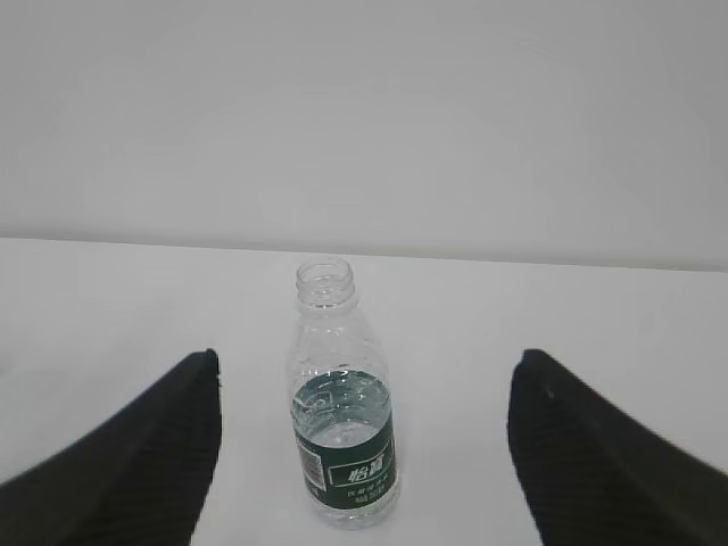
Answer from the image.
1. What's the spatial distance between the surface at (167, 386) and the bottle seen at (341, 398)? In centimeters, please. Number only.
20.8
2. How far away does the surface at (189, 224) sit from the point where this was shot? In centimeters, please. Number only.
67.1
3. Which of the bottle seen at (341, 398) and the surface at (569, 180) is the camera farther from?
surface at (569, 180)
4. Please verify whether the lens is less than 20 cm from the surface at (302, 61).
no
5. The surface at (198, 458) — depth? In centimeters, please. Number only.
10.5
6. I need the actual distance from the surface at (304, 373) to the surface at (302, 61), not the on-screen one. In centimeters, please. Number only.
34.3
